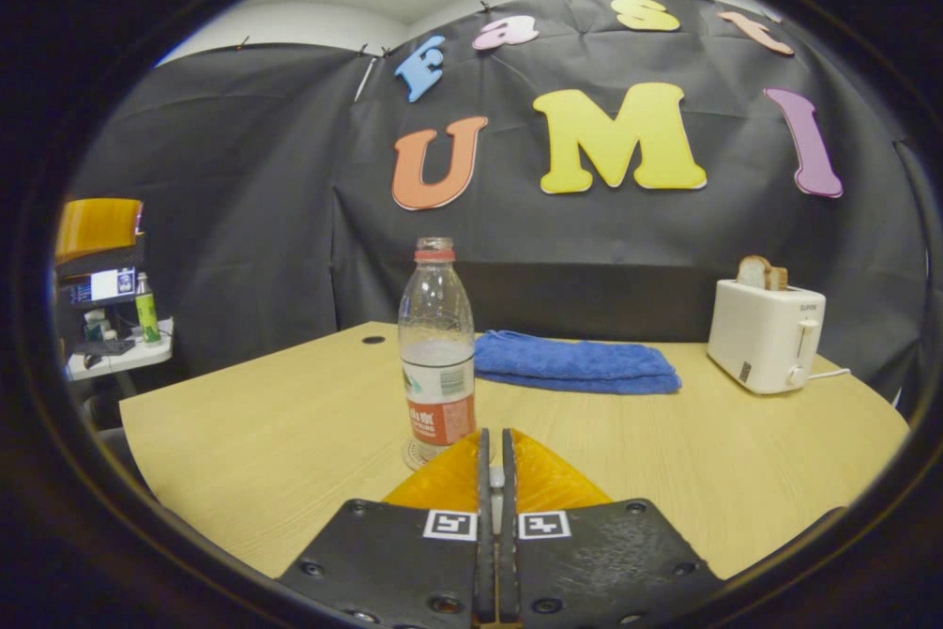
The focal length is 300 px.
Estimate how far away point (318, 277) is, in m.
0.826
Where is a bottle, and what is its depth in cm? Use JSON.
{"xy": [435, 327], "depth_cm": 20.7}
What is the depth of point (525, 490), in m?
0.085
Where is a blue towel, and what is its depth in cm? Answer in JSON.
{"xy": [523, 360], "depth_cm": 46.4}
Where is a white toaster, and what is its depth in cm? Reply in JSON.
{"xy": [752, 315], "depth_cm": 31.3}
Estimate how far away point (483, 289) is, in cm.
68.4
